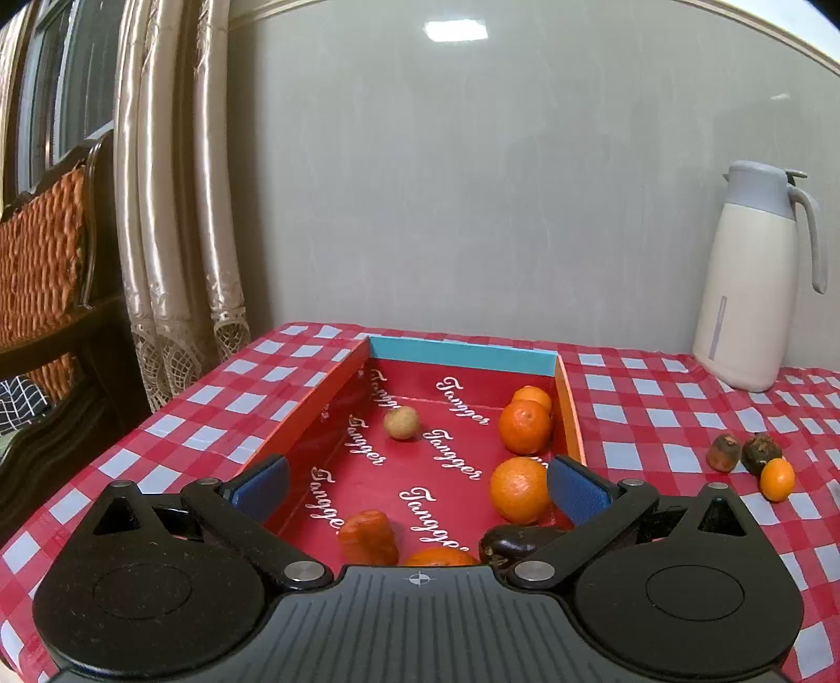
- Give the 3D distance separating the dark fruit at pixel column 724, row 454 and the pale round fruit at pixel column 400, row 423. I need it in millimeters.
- 259 mm
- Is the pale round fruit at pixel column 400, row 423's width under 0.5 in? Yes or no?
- No
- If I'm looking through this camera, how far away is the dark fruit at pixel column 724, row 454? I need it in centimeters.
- 23.3 cm
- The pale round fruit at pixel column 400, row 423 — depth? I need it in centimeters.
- 28.5 cm
